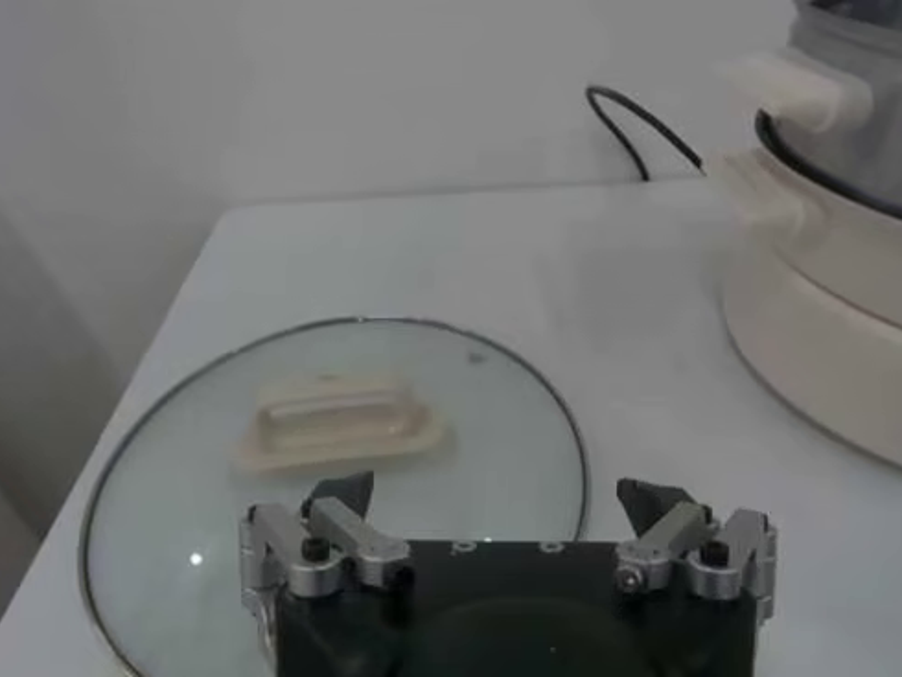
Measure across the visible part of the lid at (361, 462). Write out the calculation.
Actual size: about 28.7 cm
Endpoints: (81, 585), (545, 383)
Size in pixels = sqrt((545 - 81)^2 + (585 - 383)^2) = 506 px
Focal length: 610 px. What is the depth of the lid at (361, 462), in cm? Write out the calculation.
Distance = focal length * actual size / size in pixels = 610 * 28.7 / 506 = 34.6 cm
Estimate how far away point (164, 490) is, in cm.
34.5
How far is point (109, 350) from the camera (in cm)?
73.9
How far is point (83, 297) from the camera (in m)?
0.692
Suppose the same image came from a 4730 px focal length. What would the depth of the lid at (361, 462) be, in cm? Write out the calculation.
Distance = focal length * actual size / size in pixels = 4730 * 28.7 / 506 = 268.3 cm
